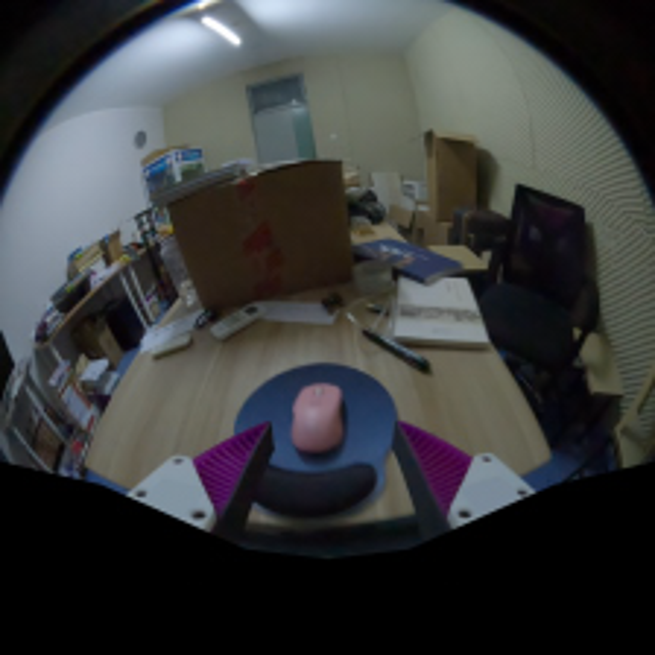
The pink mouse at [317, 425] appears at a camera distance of 29 cm.
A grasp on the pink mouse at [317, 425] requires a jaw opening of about 6 cm.
